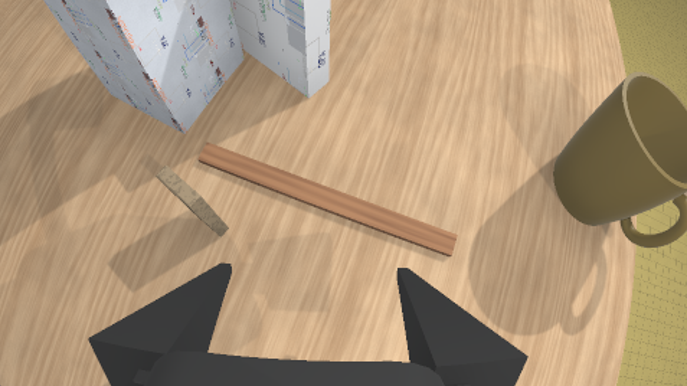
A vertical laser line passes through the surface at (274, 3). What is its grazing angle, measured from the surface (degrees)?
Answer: 0 degrees
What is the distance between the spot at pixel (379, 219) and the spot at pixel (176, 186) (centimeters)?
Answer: 12.7 cm
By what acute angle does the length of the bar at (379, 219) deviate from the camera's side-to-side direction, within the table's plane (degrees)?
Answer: 21 degrees
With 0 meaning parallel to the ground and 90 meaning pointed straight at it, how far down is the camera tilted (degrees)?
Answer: 69 degrees
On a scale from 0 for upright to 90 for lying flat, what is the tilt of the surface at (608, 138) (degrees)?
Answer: 1 degree
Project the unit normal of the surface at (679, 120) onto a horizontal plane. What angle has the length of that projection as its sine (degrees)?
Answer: 90 degrees
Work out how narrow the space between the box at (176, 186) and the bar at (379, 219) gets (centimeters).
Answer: 2.7 cm
